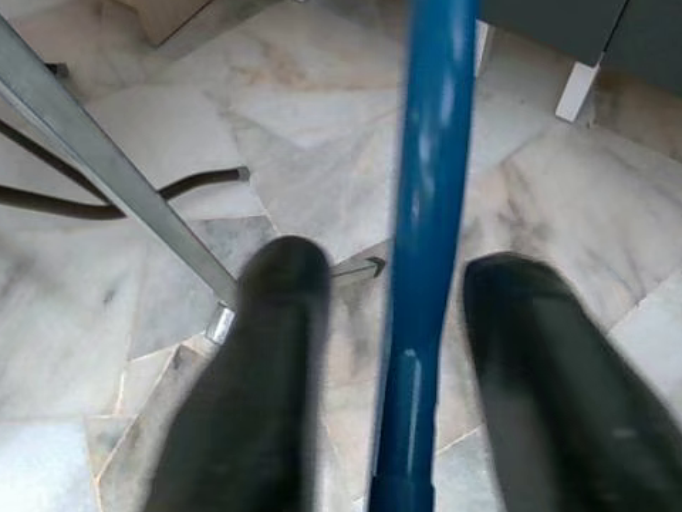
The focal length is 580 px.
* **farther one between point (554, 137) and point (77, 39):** point (77, 39)
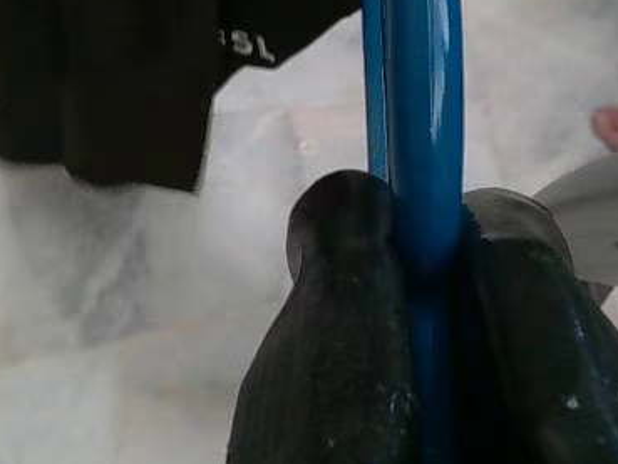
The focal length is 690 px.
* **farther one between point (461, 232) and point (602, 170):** point (602, 170)
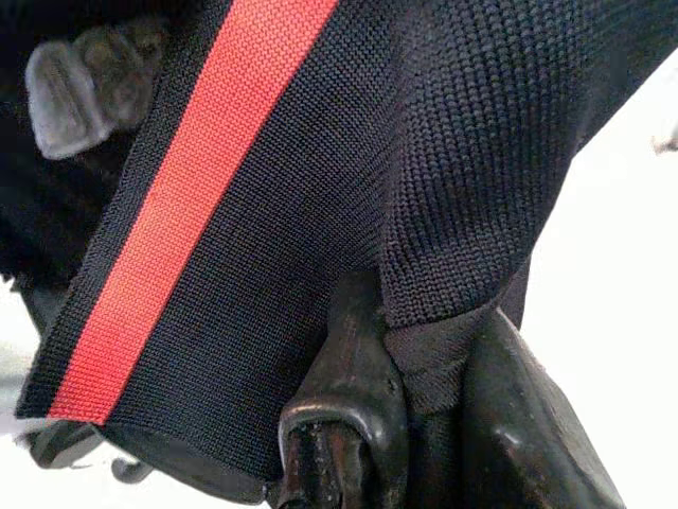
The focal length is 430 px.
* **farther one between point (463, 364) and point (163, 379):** point (163, 379)
